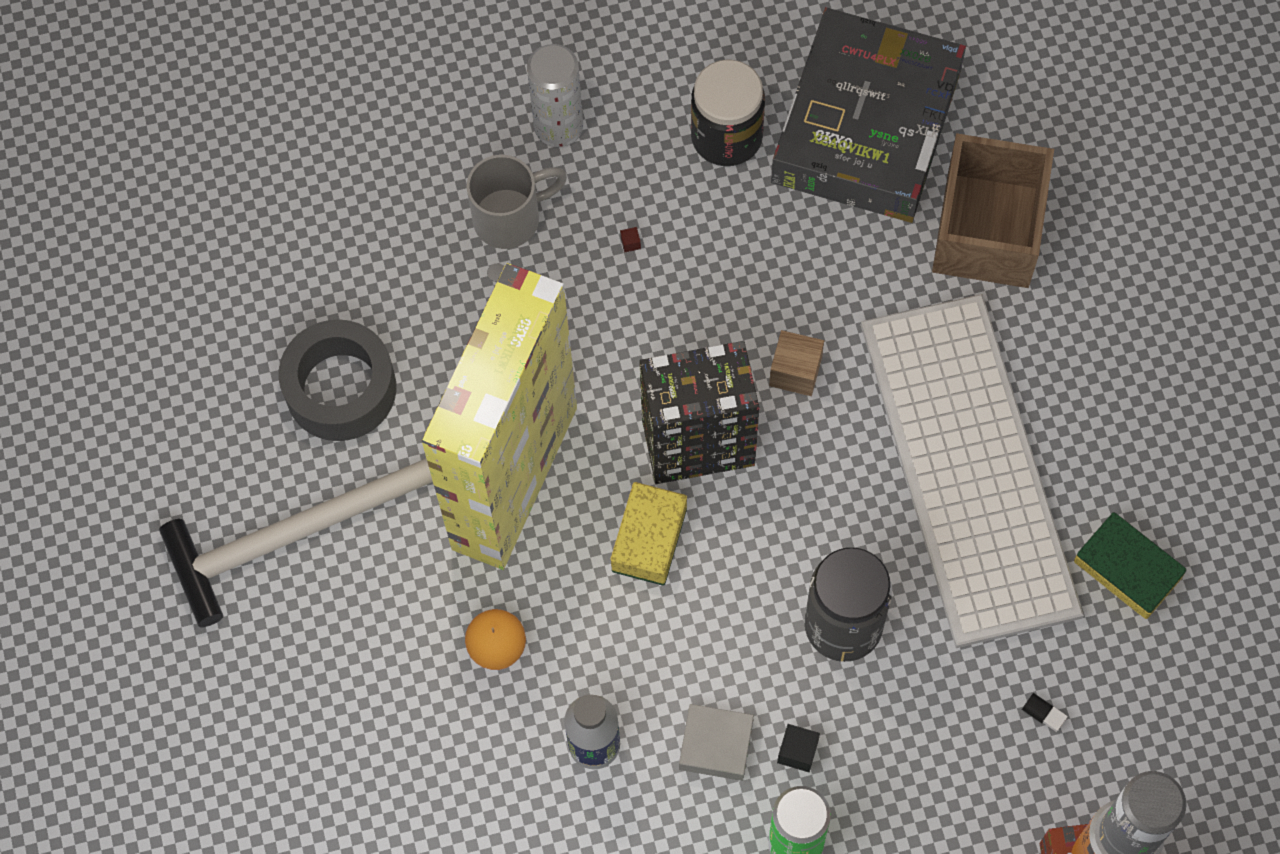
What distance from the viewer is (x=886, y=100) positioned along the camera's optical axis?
2.616 meters

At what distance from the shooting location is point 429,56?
106.63 inches

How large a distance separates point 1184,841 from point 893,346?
0.573 m

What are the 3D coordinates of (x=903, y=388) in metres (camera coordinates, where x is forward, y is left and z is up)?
(2.543, -0.269, 0.039)

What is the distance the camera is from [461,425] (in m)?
2.219

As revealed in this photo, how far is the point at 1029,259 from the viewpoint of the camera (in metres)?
2.534

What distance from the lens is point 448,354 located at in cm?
258.0

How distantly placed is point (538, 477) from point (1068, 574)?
0.536 m

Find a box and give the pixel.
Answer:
[503,416]

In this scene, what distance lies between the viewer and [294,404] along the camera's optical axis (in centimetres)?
251.1

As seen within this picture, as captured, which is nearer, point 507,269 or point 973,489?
point 507,269

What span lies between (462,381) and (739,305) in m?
0.454

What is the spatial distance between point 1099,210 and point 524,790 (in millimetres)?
861

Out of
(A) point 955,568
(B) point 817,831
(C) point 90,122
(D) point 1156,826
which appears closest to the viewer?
(D) point 1156,826

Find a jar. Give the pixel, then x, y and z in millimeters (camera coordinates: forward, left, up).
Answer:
(847, 604), at (2331, -194, -166)

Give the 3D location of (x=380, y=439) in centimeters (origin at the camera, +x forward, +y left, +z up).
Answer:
(254.7, 26.6, -1.3)

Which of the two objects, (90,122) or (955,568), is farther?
(90,122)

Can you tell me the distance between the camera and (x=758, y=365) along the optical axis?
2.570 metres

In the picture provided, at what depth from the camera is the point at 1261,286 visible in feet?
8.506
